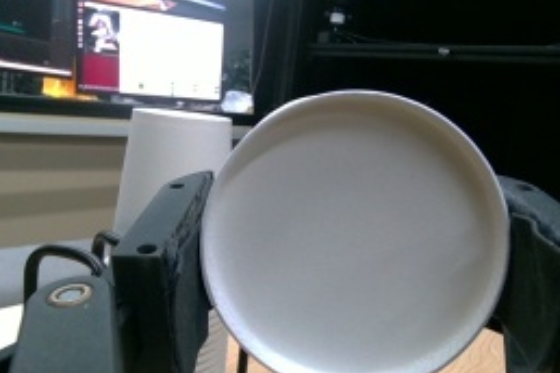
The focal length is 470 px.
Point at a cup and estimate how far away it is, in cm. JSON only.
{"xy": [354, 237], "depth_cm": 9.4}
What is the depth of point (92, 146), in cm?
150.3
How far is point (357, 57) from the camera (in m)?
1.378
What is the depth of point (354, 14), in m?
1.405
